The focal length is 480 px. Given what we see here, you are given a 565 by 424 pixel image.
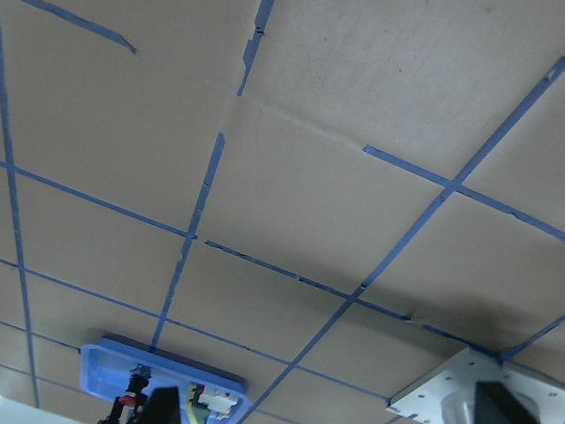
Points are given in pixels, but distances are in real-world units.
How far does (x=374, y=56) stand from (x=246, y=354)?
23.54 inches

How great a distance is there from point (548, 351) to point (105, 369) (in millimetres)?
836

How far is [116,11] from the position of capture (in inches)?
17.32

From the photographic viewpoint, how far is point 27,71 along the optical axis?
19.97 inches

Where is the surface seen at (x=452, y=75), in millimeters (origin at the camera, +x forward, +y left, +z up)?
(419, -147, 118)

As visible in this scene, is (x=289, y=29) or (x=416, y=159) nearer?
(x=289, y=29)

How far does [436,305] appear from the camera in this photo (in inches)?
25.57

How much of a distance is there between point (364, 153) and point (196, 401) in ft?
2.242

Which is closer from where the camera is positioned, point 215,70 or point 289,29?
point 289,29

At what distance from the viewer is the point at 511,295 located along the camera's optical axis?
0.605 m

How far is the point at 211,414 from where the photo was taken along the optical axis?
1003 mm

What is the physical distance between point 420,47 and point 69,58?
1.104 feet

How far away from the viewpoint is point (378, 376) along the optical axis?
817mm

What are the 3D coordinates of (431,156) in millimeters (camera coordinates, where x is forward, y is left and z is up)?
(483, -148, 55)

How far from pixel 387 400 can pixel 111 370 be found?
57.0 centimetres

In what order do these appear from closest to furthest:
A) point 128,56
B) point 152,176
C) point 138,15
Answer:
point 138,15, point 128,56, point 152,176

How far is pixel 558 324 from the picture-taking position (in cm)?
62.5

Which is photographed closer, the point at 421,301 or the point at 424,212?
the point at 424,212

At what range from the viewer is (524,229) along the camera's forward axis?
52.6 cm

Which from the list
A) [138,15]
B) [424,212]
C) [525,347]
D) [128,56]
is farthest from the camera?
[525,347]

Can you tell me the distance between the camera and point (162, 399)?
0.134m

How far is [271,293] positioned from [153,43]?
38.6 cm

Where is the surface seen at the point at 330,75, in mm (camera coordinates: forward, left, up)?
(442, -44, 124)
